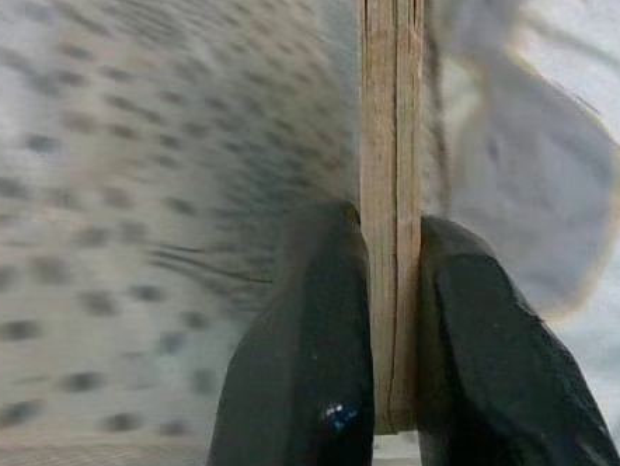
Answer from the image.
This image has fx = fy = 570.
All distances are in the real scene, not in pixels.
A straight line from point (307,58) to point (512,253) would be 159 mm long.
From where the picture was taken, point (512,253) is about 310 mm away.
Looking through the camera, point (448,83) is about 416 mm away.
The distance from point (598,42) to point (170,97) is 290 mm.
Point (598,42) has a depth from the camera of 361 mm.
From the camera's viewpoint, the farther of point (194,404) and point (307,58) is point (307,58).
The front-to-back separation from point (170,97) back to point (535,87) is 124 mm.
